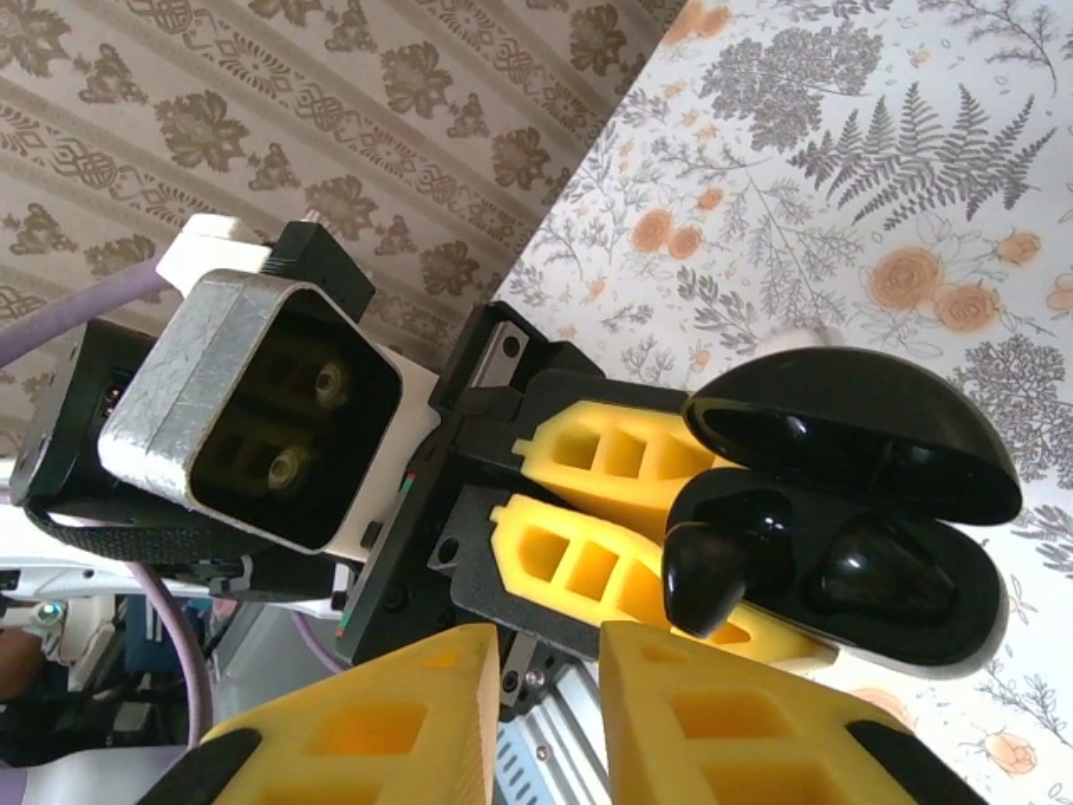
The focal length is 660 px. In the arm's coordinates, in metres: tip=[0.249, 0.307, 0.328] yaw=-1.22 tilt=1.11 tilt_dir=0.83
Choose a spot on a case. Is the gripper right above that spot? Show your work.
Case: at (872, 646)
Where the gripper would land: (1014, 704)
Error right in the picture ≈ 0.035 m (measured in the arm's xy plane; from this camera angle, the point appears left of the landing spot)
Error up in the picture ≈ -0.001 m
Picture right, in the arm's axes = (cos(yaw), sin(yaw)) = (cos(-1.22), sin(-1.22)) = (0.344, -0.939)
Picture up, in the arm's axes = (-sin(yaw), cos(yaw)) = (0.939, 0.344)
Move = error right * picture right + error up * picture up = 0.035 * (0.344, -0.939) + (-0.001) * (0.939, 0.344) = (0.011, -0.033) m
New position = tip + move = (0.249, 0.307) + (0.011, -0.033) = (0.260, 0.274) m
Length of the move = sqrt(0.011^2 + (-0.033)^2) = 0.035 m
Lined up (within 0.02 m)? 0.035 >= 0.02, so no
